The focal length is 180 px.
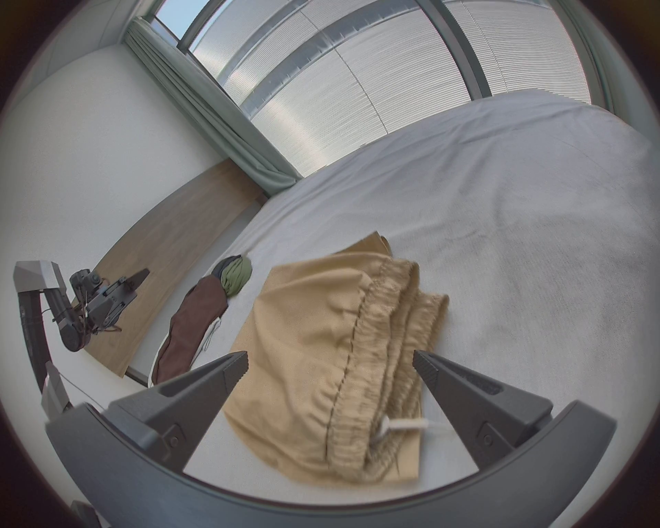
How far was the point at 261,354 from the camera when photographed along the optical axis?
6.69 inches

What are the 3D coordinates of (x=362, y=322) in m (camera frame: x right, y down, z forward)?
(0.025, 0.044, 0.131)

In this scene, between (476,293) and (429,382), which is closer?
(429,382)

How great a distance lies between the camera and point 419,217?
0.223m

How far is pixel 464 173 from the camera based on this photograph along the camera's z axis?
225 millimetres

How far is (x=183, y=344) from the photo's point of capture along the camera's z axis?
0.350 m

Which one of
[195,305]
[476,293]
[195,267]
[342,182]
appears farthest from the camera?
[195,267]

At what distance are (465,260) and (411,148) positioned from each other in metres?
0.457

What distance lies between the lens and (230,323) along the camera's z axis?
34.7cm

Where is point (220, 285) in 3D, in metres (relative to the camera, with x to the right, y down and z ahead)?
(-0.318, 0.061, 0.471)

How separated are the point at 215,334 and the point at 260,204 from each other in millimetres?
1168

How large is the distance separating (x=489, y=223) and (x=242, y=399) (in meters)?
0.308

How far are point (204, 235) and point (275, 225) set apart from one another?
60.7 cm

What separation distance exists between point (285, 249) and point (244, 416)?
0.356 m

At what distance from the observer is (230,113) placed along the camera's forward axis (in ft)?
2.818

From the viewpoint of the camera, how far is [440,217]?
0.653 feet

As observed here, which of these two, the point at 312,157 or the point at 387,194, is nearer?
the point at 387,194

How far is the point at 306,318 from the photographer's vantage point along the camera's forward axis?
0.179m

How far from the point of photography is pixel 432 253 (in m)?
0.174

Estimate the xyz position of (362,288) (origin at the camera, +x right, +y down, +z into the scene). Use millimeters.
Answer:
(29, 21, 154)

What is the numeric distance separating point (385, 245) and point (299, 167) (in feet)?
4.024

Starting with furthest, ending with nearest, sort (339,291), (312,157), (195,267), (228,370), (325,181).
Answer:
(312,157)
(195,267)
(325,181)
(339,291)
(228,370)
